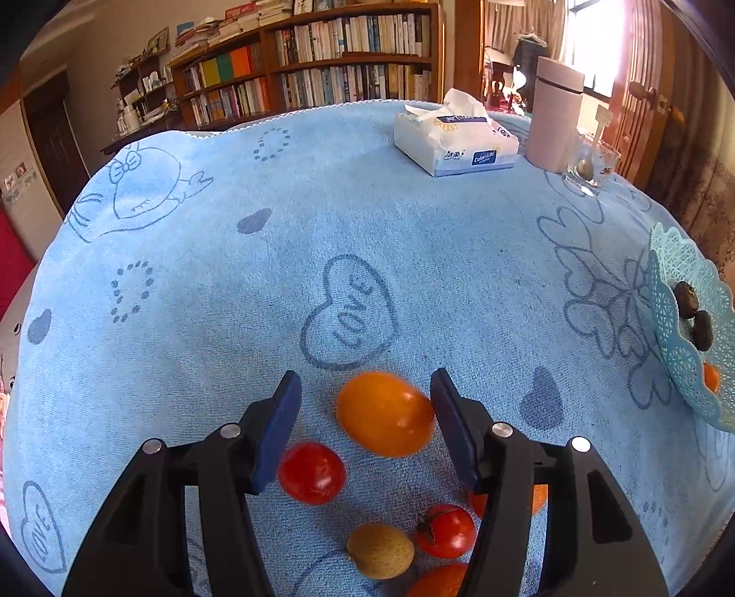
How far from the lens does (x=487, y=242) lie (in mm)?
202

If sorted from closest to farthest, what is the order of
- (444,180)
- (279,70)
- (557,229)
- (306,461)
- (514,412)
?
(306,461) < (514,412) < (557,229) < (444,180) < (279,70)

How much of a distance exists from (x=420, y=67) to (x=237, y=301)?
122.4cm

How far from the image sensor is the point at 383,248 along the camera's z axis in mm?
198

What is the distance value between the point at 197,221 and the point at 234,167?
108 millimetres

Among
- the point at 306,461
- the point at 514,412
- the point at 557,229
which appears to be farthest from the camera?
the point at 557,229

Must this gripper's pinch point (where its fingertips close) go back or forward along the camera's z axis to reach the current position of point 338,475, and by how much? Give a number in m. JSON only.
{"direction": "back", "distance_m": 0.029}

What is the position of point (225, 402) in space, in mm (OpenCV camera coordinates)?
(-76, 55, 135)

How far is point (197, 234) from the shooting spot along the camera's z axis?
21.9cm

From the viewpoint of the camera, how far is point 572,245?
20.0 cm

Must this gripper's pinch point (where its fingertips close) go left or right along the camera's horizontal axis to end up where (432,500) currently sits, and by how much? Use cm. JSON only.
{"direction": "right", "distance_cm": 3.1}

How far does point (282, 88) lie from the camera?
1116 millimetres

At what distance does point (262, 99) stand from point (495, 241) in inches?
62.37

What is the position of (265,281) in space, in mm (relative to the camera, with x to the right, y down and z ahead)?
(-67, -14, 183)

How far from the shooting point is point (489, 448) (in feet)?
0.232

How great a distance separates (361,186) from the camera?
248 mm

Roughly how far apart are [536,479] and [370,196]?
23.4cm

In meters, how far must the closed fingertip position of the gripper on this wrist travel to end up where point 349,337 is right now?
0.034

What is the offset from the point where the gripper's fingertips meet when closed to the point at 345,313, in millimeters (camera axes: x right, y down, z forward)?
(-11, -28, 38)

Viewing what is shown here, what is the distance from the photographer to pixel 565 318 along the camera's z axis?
0.160 m

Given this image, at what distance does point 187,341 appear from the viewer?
157mm

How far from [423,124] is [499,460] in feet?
0.960

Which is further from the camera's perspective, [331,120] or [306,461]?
[331,120]

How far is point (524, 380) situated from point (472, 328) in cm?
4.5

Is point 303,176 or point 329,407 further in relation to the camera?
point 303,176

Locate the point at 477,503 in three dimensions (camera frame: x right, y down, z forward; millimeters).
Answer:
(49, 88, 94)

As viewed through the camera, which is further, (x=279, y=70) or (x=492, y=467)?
(x=279, y=70)
